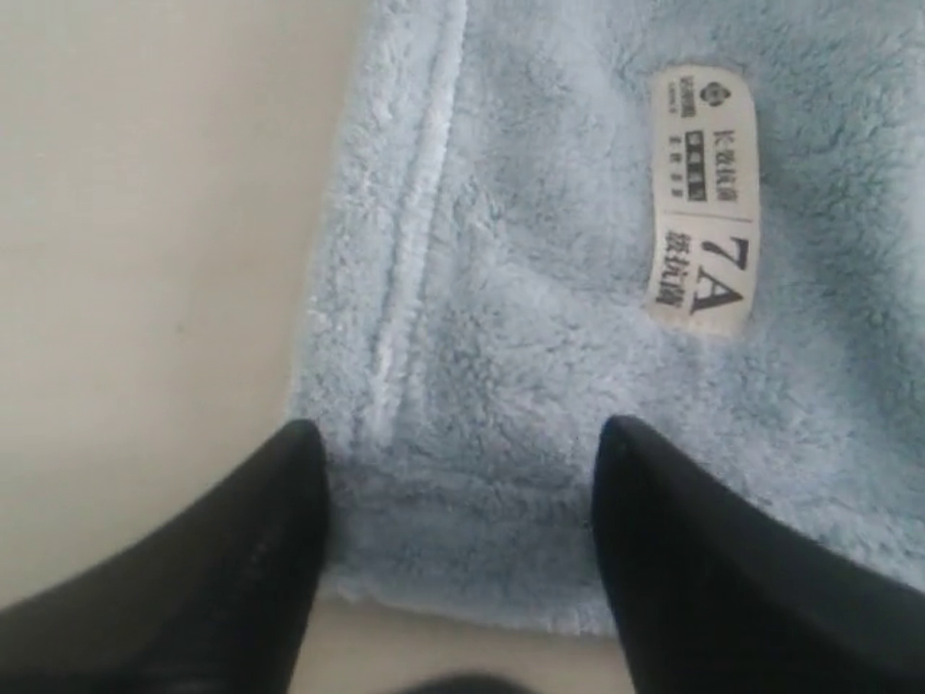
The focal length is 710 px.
[request] Distance, the tag seen at (x=701, y=203) to the stitched hem seen at (x=419, y=217)?
[reply] approximately 2.2 inches
[request] How far away does the towel sit from the point where this was shot?
[reply] approximately 5.1 inches
[request] How wide is the tag where the fingers would close on it?
[reply] approximately 0.8 inches
